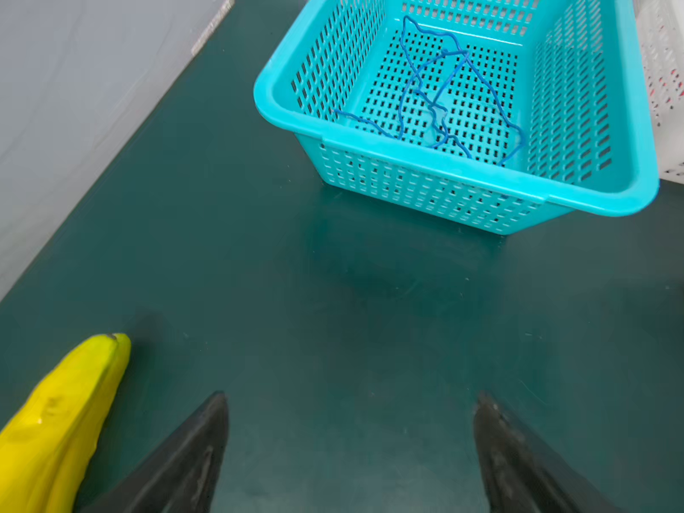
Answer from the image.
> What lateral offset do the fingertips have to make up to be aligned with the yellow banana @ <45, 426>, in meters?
0.169 meters left
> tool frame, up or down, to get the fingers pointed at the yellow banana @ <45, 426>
down
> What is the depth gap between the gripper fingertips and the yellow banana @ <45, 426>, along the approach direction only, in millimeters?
43 millimeters
